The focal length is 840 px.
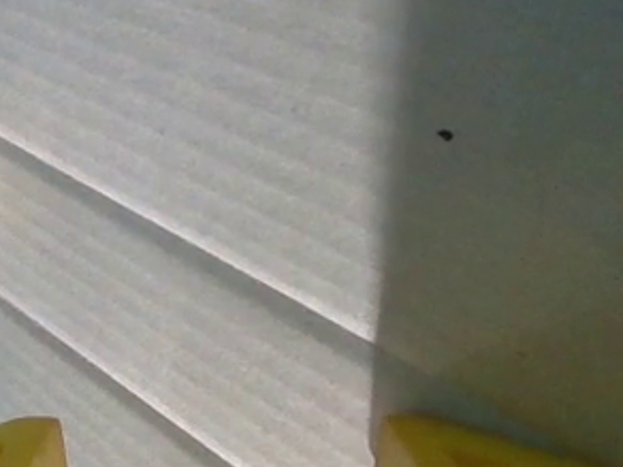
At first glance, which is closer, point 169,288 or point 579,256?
point 579,256

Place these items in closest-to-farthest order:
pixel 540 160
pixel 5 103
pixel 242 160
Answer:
1. pixel 540 160
2. pixel 242 160
3. pixel 5 103

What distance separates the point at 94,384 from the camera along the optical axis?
0.133 meters

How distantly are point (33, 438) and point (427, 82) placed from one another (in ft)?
0.173

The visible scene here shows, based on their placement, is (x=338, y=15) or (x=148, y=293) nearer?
(x=338, y=15)

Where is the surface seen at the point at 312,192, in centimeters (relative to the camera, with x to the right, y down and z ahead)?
(0.0, -0.5, 9.4)

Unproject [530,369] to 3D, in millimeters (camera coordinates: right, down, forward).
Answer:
(21, 13, 86)

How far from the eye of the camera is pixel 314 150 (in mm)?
92

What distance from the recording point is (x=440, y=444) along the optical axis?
86 millimetres

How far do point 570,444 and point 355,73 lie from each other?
1.65 inches

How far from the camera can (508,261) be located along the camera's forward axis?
0.083 m

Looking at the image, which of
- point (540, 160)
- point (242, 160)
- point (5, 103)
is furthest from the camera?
point (5, 103)

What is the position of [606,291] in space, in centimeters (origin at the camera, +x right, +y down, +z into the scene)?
(2.6, 0.5, 7.9)

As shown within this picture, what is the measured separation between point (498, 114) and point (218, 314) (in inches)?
1.89

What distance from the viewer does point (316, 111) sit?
0.090 m

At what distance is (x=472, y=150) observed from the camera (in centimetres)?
8.1

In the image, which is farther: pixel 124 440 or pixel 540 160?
pixel 124 440

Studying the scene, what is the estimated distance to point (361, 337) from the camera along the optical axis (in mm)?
97

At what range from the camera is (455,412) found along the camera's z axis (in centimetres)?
9.3

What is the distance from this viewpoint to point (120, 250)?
0.388 feet

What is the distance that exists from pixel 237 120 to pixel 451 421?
1.59 inches

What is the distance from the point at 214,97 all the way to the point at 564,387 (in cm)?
4.9
